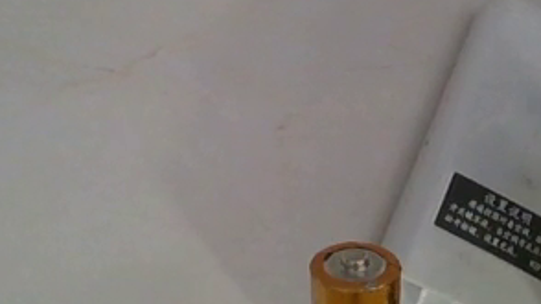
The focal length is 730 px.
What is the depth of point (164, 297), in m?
0.194
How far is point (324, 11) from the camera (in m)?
0.226
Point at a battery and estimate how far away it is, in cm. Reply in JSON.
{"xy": [356, 275], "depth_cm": 7.8}
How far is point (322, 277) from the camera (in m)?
0.078
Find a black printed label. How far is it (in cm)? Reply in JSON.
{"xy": [475, 212], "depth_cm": 20.3}
